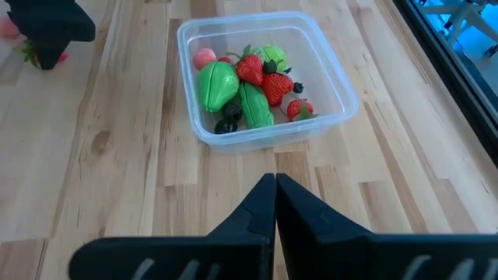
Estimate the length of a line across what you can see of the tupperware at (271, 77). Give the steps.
True size: about 17.4 cm
Opposite edges: (184, 90), (341, 67)
Size in pixels = sqrt((341 - 184)^2 + (90 - 67)^2) = 159 px
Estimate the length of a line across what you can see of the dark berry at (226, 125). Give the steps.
True size: about 2.6 cm
Opposite edges: (215, 127), (236, 124)
Size in pixels = sqrt((236 - 215)^2 + (127 - 124)^2) = 21 px
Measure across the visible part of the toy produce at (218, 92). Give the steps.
True size: about 5.8 cm
Opposite edges: (218, 61), (218, 110)
Size in pixels = 110 - 61 = 49 px
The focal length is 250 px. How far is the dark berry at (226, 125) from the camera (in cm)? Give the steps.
Depth = focal length * true size / size in pixels = 250 * 2.6 / 21 = 31.0 cm
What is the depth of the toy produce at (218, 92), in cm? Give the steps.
Depth = focal length * true size / size in pixels = 250 * 5.8 / 49 = 29.6 cm
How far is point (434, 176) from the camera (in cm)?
30.4
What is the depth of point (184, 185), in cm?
27.2
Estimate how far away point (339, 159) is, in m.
0.30
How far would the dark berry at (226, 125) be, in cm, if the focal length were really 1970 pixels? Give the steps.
Depth = focal length * true size / size in pixels = 1970 * 2.6 / 21 = 243.9 cm
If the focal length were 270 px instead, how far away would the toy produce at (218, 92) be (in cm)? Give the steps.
Depth = focal length * true size / size in pixels = 270 * 5.8 / 49 = 32.0 cm
